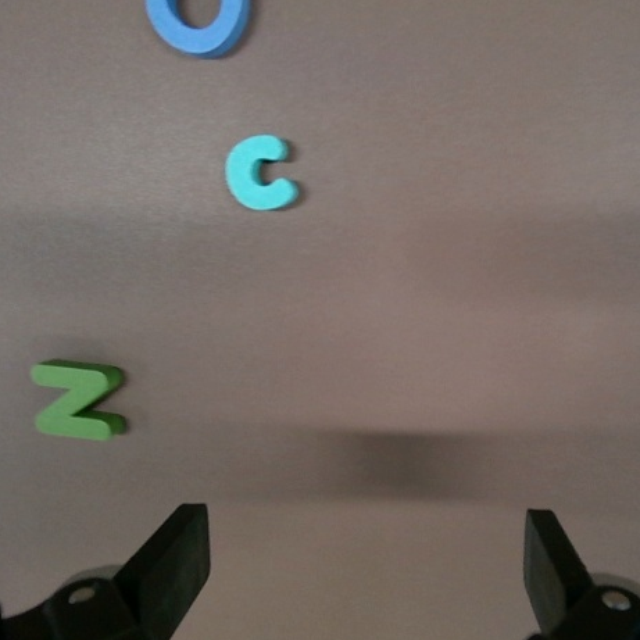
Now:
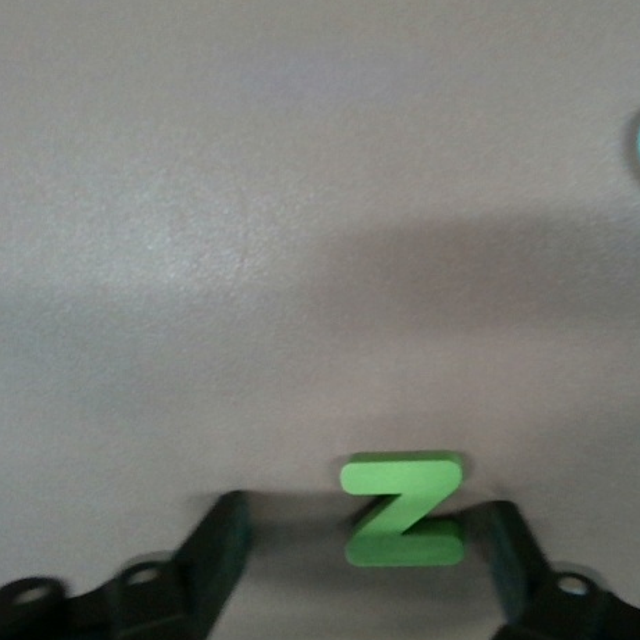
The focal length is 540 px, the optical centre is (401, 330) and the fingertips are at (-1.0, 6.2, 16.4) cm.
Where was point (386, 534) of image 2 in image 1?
[61, 414]
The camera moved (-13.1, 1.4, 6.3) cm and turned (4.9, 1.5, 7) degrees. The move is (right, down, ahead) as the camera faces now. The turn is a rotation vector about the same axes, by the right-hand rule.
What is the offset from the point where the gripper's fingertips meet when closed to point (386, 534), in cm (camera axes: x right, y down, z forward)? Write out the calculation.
Match in image 1: (61, 414)
Lens distortion: small
With the camera's turn undone = (61, 414) rotated by (-4.9, -1.5, -7) degrees = (50, 507)
Shift in x = 50 - 386 = -336 px
Pixels from centre = 50 - 401 = -351 px
Depth = (focal length * move right - pixels from centre * move ahead) / shift = (540 * (-13.1) - (-351) * 6.3) / (-336) = (-7074 - (-2211.3)) / (-336) = -4862.7 / (-336) = 14.5 cm
Right of the camera = (x - centre x) * depth / focal length = (386 - 401) * 14.5 / 540 = -0.4 cm
Down from the camera = (y - centre y) * depth / focal length = (534 - 330) * 14.5 / 540 = 5.5 cm
Offset = (right, down, depth) - fingertips = (-0.4, 5.5, 14.5) - (-1.0, 6.2, 16.4) = (0.6, -0.7, -1.9) cm
Between the fingers? yes
